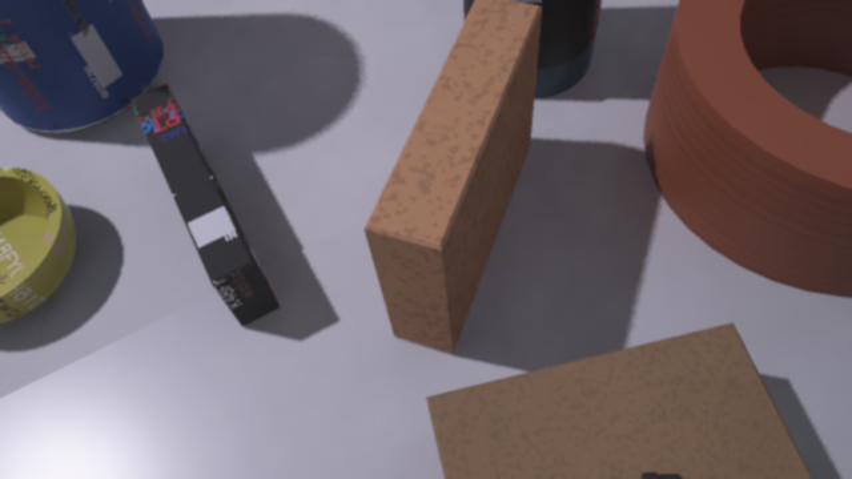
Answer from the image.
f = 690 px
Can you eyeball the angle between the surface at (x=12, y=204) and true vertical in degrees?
23 deg
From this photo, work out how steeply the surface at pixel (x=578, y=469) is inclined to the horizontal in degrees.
0 deg
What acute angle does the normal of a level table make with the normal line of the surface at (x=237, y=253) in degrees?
1 deg
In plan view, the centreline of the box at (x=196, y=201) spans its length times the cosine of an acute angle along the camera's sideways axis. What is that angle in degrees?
61 deg
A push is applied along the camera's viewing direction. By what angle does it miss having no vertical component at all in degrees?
58 deg
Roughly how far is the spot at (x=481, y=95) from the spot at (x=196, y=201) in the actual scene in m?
0.09 m
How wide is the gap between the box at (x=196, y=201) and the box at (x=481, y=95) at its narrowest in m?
0.04 m
